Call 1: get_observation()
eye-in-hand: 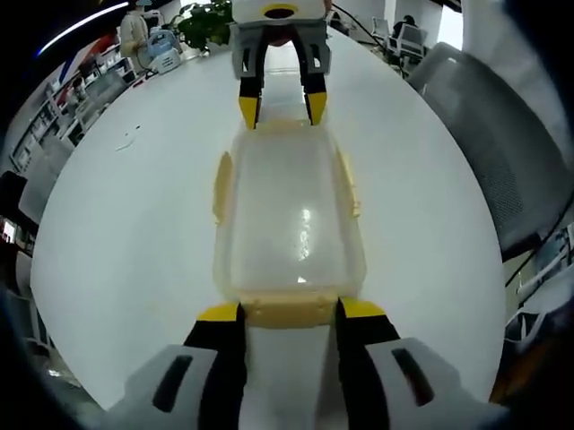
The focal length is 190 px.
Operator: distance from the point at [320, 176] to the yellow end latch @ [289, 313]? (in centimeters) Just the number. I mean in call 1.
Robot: 11.6
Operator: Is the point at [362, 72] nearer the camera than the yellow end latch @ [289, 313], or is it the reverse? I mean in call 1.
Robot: yellow end latch @ [289, 313]
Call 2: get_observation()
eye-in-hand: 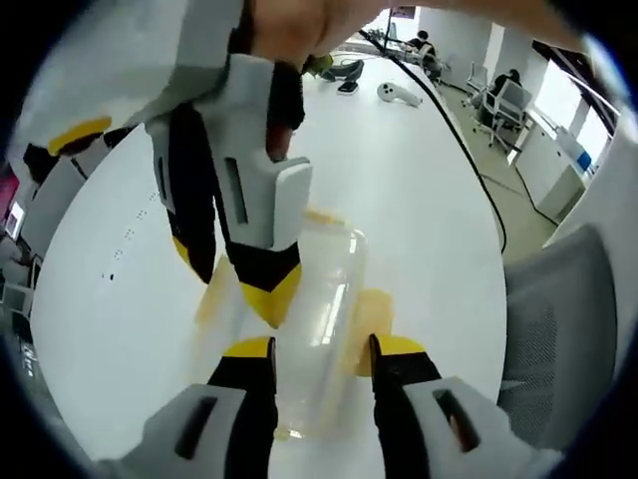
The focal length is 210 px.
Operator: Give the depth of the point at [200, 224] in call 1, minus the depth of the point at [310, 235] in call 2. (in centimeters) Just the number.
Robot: -9.9
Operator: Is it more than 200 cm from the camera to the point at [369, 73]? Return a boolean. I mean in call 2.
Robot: false
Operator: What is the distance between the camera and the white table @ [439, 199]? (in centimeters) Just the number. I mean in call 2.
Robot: 29.7
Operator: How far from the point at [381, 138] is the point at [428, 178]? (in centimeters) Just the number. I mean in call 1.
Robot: 7.6
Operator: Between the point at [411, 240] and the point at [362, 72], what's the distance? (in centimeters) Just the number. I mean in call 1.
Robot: 39.5
